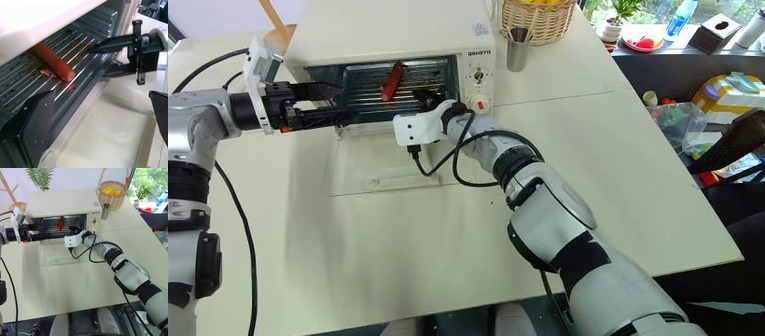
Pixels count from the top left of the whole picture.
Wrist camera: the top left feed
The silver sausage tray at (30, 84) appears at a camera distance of 20 cm.
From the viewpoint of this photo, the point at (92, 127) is 22 cm away.
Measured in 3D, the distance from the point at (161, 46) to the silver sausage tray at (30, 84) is 18 cm.
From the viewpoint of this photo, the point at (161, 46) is 17 cm away.
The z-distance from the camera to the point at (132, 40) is 20 cm.
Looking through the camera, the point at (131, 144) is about 21 cm away.
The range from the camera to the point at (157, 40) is 18 cm.
